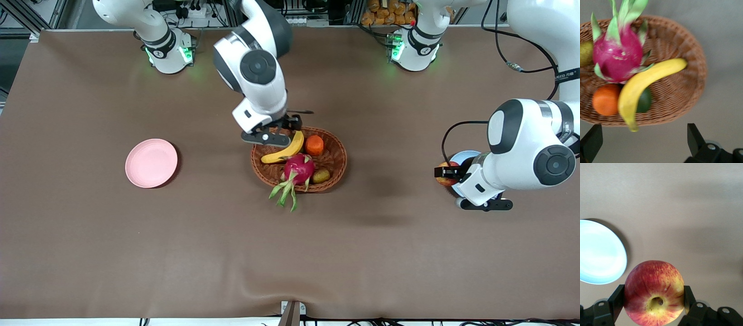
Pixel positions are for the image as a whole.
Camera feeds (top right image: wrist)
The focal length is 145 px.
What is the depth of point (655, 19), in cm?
28.1
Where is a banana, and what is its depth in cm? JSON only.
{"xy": [643, 81], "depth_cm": 28.6}
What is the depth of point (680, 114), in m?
0.334
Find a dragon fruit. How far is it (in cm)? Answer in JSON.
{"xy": [618, 52], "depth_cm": 24.0}
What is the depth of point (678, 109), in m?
0.338
